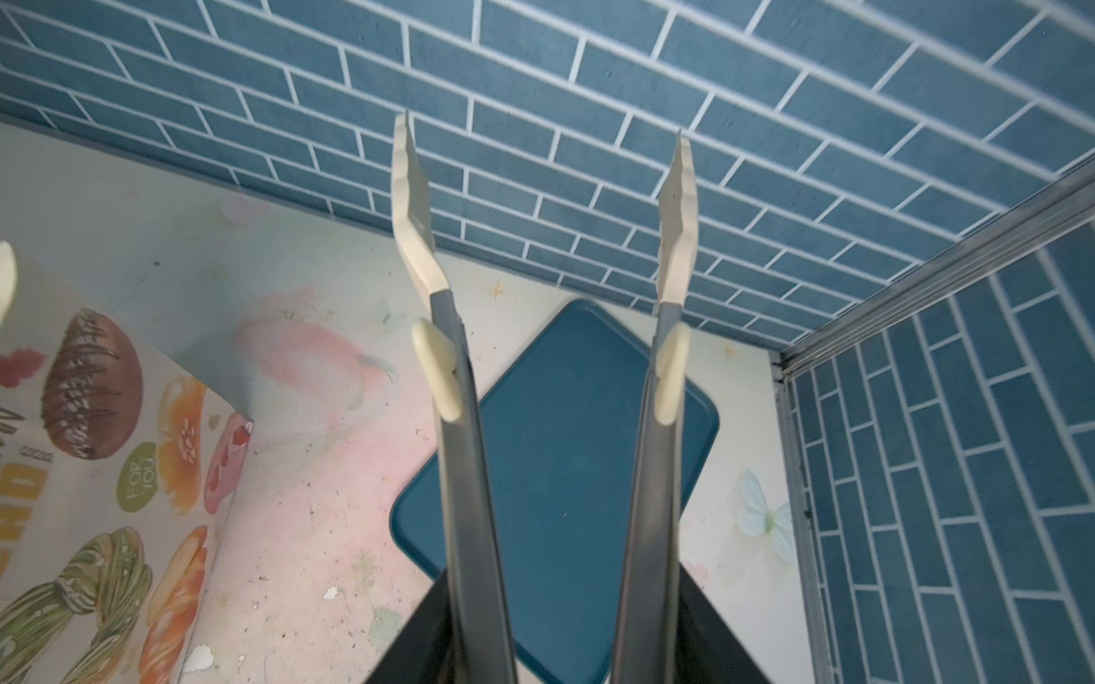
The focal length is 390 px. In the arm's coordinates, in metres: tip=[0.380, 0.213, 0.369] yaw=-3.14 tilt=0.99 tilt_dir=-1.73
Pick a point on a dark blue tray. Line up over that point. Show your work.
Dark blue tray: at (560, 407)
Going straight down, the gripper lands at: (470, 583)
Offset right in the image ≈ 0.095 m
Offset up in the image ≈ 0.186 m
Image right, in the arm's axes = (cos(yaw), sin(yaw)) = (cos(-3.14), sin(-3.14)) = (-1.000, -0.002)
Image up, in the arm's axes = (-sin(yaw), cos(yaw)) = (0.002, -1.000)
Move = offset right × image right + offset up × image up = 0.095 × (-1.000, -0.002) + 0.186 × (0.002, -1.000) = (-0.095, -0.186) m
Target = tip + move = (0.380, 0.213) + (-0.095, -0.186) = (0.285, 0.027) m
Distance to move = √((-0.095)² + (-0.186)²) = 0.209 m
Lined up before moving (within 0.02 m)? 0.209 ≥ 0.02, so no
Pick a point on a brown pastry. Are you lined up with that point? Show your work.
Brown pastry: at (108, 402)
Going straight down, the gripper lands at: (470, 583)
Offset right in the image ≈ -0.215 m
Offset up in the image ≈ 0.082 m
Image right, in the arm's axes = (cos(yaw), sin(yaw)) = (cos(-3.14), sin(-3.14)) = (-1.000, -0.002)
Image up, in the arm's axes = (-sin(yaw), cos(yaw)) = (0.002, -1.000)
Move = offset right × image right + offset up × image up = -0.215 × (-1.000, -0.002) + 0.082 × (0.002, -1.000) = (0.215, -0.082) m
Target = tip + move = (0.380, 0.213) + (0.215, -0.082) = (0.595, 0.131) m
Distance to move = √(0.215² + (-0.082)²) = 0.230 m
Lined up (within 0.02 m)? 0.230 ≥ 0.02, so no
